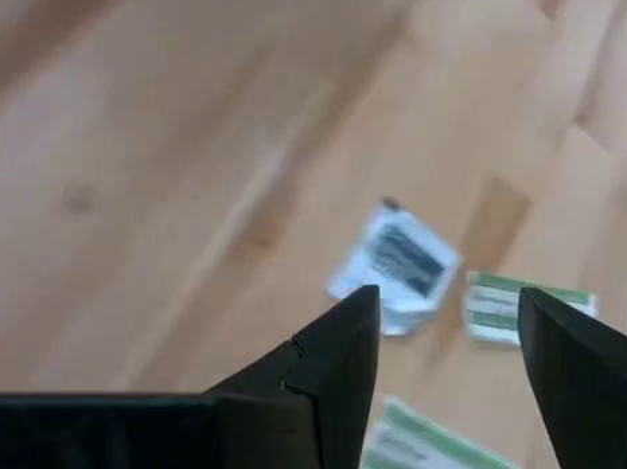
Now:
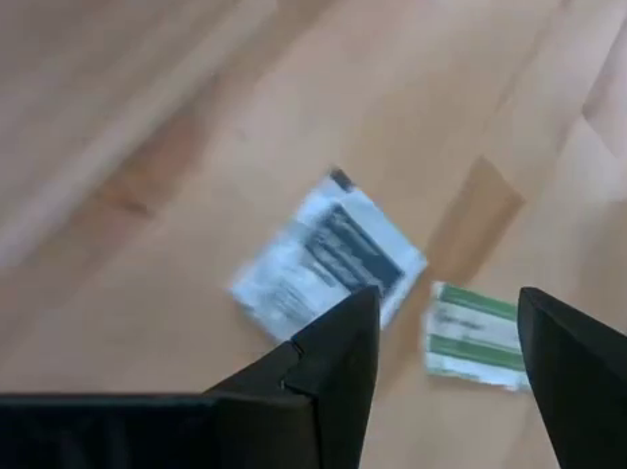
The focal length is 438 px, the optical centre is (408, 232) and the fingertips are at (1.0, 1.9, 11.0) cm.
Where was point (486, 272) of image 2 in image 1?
[510, 260]
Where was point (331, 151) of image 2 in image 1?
[382, 185]
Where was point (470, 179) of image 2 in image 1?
[485, 191]
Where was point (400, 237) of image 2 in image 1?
[439, 241]
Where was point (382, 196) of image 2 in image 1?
[424, 212]
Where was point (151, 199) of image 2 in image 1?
[271, 234]
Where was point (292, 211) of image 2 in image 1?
[361, 231]
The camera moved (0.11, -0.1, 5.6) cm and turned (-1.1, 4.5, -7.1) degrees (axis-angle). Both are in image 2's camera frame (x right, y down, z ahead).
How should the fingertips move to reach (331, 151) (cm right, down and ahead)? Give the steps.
Match in image 1: (382, 185)
Lens distortion: small
Without the rotation = (382, 185) rotated by (1.1, -4.5, 7.1) degrees = (354, 171)
Shift in x = 354 - 331 = 23 px
Pixels from centre = 354 - 408 = -54 px
Depth = (focal length * move right - pixels from centre * move ahead) / shift = (438 * 0.11 - (-54) * 5.6) / 23 = (48.18 - (-302.4)) / 23 = 350.58 / 23 = 15.2 cm
Right of the camera = (x - centre x) * depth / focal length = (331 - 408) * 15.2 / 438 = -2.7 cm
Down from the camera = (y - centre y) * depth / focal length = (151 - 232) * 15.2 / 438 = -2.8 cm
Offset = (right, down, depth) - fingertips = (-2.7, -2.8, 15.2) - (1.0, 1.9, 11.0) = (-3.7, -4.7, 4.2) cm
Between the fingers? no
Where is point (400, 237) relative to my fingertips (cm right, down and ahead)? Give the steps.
Match in image 1: (439, 241)
Lens distortion: small
Without the rotation = (439, 241) rotated by (1.1, -4.5, 7.1) degrees = (404, 234)
Shift in x = 404 - 400 = 4 px, too small to triangulate
Depth ≈ 16.2 cm
Right of the camera = (x - centre x) * depth / focal length = (400 - 408) * 16.2 / 438 = -0.3 cm
Down from the camera = (y - centre y) * depth / focal length = (237 - 232) * 16.2 / 438 = 0.2 cm
Offset = (right, down, depth) - fingertips = (-0.3, 0.2, 16.2) - (1.0, 1.9, 11.0) = (-1.3, -1.7, 5.2) cm
Between the fingers? no
